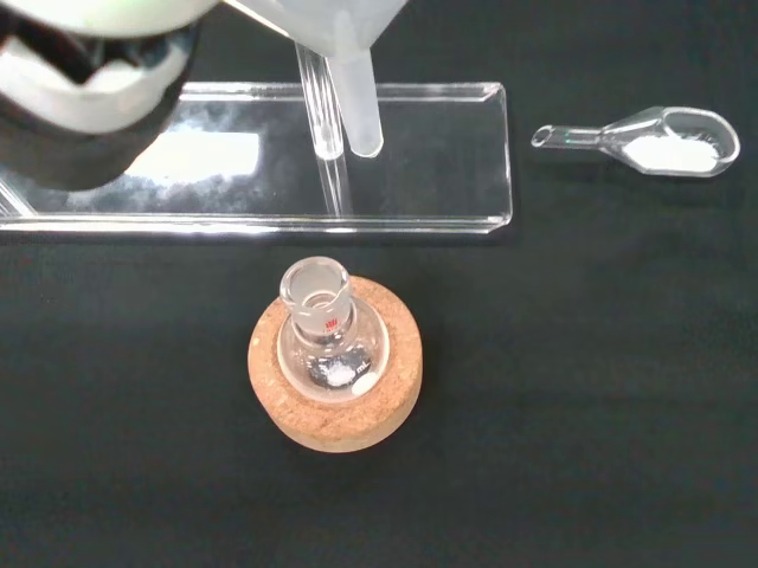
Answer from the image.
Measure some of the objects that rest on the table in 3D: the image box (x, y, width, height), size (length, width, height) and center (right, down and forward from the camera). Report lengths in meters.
- glass weighing scoop: [532, 106, 208, 72], [0.108, 0.030, 0.021], [0.139, -0.075, 0.390] m

